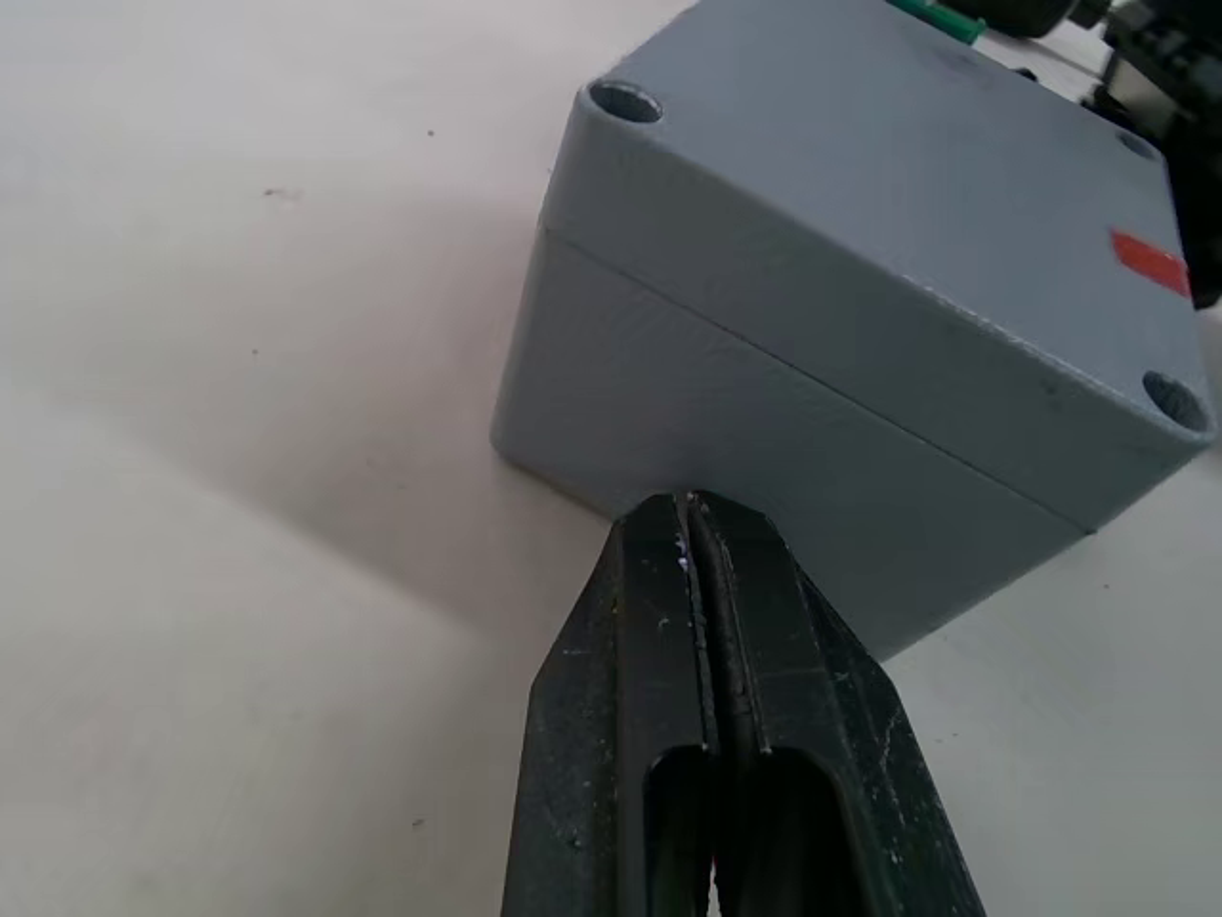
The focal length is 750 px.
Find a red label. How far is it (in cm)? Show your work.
Location: (1138, 256)
Endpoints: (1112, 242), (1189, 280)
Apparent size = sqrt((1189 - 1112)**2 + (280 - 242)**2) = 86 px
Physical size ~ 1.1 cm
Depth = focal length * physical size / apparent size = 750 * 1.1 / 86 = 9.6 cm
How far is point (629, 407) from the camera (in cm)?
9.0
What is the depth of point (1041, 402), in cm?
7.1
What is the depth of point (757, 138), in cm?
7.6
